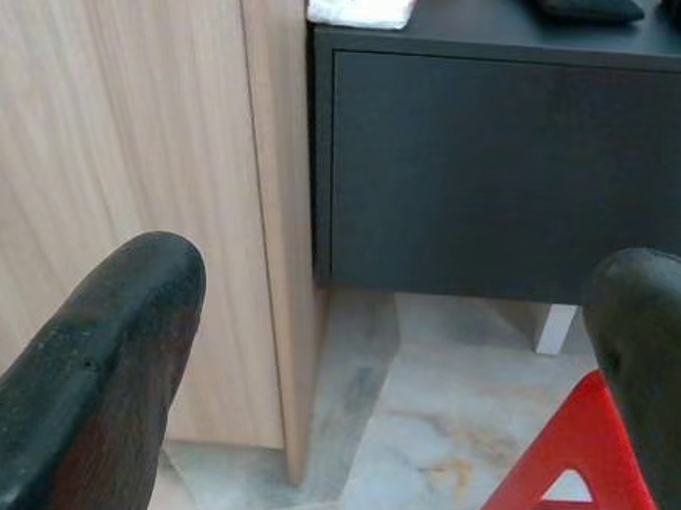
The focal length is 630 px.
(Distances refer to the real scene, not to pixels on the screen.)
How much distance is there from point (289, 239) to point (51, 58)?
24.3 centimetres

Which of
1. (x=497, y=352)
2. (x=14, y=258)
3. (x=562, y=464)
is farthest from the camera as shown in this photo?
(x=497, y=352)

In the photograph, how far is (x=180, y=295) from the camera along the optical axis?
0.094 meters

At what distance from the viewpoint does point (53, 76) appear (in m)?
0.453

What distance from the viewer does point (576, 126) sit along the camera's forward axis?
63.0 centimetres

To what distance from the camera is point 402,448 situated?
88.3 cm

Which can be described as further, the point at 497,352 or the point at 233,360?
the point at 497,352

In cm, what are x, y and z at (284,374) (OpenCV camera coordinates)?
(-6.0, 12.8, 67.4)

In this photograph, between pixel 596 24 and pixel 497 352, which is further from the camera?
pixel 497 352

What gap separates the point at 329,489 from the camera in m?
0.838

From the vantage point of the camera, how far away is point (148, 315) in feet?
0.264

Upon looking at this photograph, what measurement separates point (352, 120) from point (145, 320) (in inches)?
23.02

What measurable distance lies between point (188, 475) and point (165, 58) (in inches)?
23.64

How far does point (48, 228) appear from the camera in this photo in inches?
21.85

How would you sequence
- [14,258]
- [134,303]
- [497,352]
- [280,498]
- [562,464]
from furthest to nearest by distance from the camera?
[497,352] → [280,498] → [14,258] → [562,464] → [134,303]

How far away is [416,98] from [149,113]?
272mm

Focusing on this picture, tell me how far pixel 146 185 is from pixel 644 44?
0.487 metres

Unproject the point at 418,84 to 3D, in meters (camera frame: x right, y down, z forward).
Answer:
(0.075, -0.166, 0.612)

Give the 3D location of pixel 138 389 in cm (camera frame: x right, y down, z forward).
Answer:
(-2.5, 1.6, 7.6)

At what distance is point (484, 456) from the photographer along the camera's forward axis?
0.879m

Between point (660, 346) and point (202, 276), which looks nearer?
point (660, 346)

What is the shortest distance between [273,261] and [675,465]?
490 mm

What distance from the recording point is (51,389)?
2.47 inches
